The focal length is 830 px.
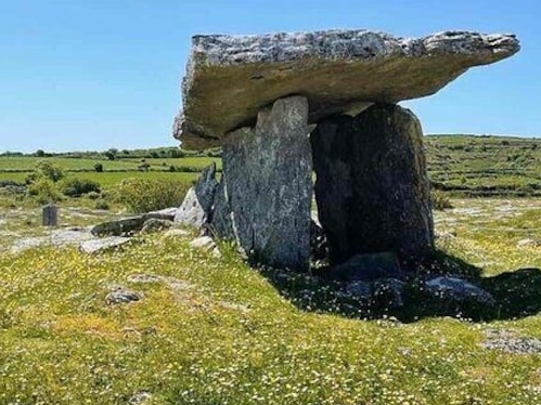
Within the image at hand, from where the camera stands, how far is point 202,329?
14.1 metres

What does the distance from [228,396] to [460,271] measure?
12.3 meters

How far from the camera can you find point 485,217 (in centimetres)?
5185

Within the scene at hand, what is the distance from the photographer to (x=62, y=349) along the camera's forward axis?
13206 mm

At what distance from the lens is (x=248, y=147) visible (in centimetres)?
2200

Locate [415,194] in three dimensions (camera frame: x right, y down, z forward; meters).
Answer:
(4.11, -0.23, 23.53)

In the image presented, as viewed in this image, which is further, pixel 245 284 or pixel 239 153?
pixel 239 153

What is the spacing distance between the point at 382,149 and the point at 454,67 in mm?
3741

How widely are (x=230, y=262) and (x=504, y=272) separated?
7429 millimetres

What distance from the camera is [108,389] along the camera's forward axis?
11493 mm

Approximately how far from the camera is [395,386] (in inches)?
459

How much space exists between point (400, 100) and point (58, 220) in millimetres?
29419

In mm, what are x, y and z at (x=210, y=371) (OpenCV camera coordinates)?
(-863, 2452, 11985)

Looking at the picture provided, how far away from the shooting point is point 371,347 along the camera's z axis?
1338 centimetres

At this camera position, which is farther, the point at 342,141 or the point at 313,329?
the point at 342,141

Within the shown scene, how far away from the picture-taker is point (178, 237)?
74.0 feet

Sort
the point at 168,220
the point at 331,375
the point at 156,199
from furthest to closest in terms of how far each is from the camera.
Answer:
the point at 156,199 → the point at 168,220 → the point at 331,375

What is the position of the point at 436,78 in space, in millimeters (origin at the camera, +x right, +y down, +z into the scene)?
(4288, -3212, 21474)

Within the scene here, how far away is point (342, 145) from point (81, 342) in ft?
41.6

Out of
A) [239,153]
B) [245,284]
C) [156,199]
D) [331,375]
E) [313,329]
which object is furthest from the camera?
[156,199]

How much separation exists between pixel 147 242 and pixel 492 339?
10.8 meters

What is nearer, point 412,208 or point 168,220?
point 412,208

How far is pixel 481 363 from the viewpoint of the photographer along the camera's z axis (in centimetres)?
1318
